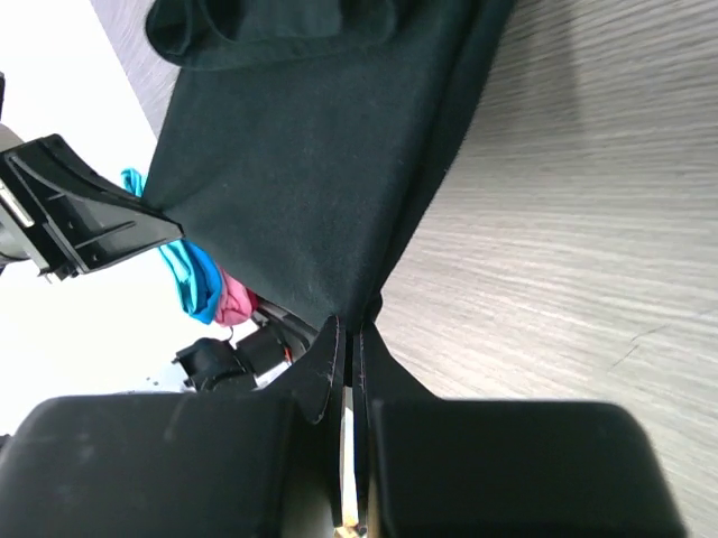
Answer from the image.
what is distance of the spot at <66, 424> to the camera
33 mm

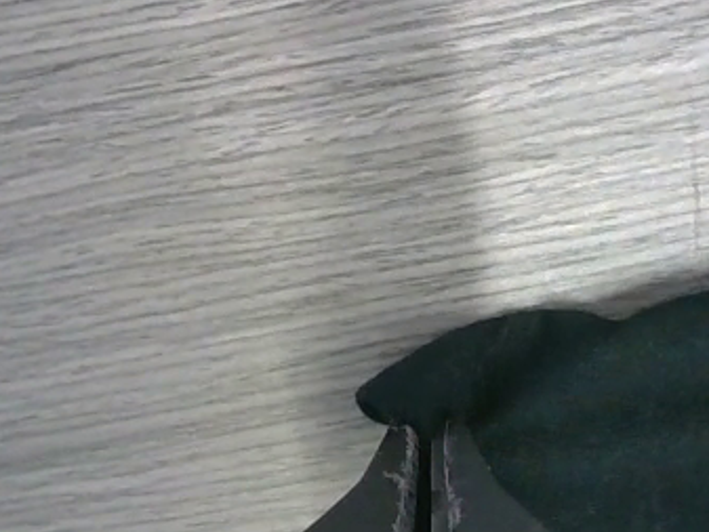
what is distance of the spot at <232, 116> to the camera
144 mm

